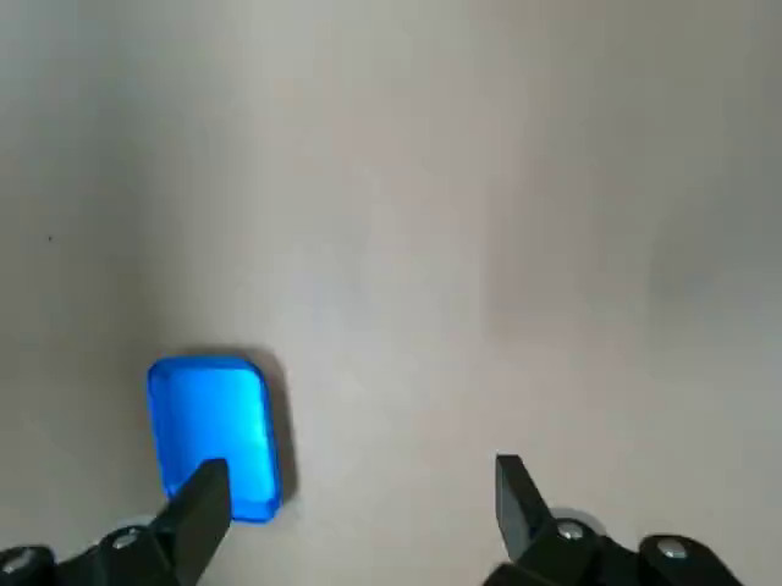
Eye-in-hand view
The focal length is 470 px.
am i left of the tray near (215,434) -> No
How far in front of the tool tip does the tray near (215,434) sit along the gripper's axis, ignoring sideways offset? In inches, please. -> 5.6
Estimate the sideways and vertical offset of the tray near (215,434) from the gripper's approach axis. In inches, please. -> left by 4.2 / down by 2.0
